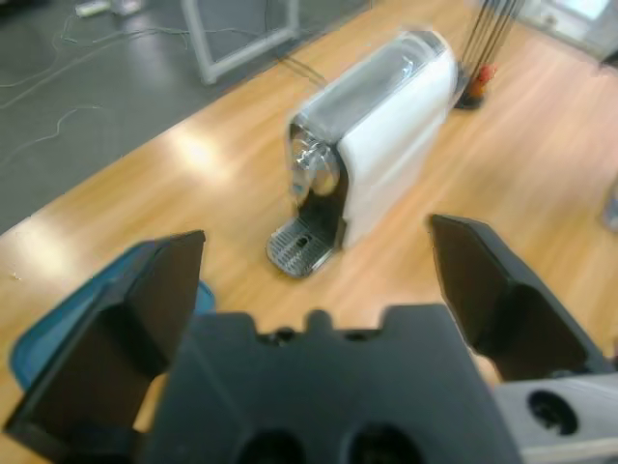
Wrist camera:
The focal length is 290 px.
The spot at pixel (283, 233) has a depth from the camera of 431 mm.
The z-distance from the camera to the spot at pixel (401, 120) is 296 mm.
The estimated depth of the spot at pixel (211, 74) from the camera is 1744 mm.
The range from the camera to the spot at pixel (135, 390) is 77 mm.
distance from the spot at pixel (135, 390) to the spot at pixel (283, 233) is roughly 359 mm
